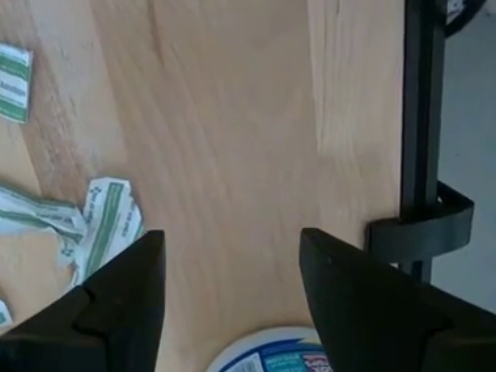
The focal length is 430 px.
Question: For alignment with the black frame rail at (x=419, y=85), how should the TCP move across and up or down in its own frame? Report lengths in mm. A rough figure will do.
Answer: Right: 99 millimeters and up: 24 millimeters

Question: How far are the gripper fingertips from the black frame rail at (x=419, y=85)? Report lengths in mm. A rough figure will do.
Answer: Approximately 148 millimeters

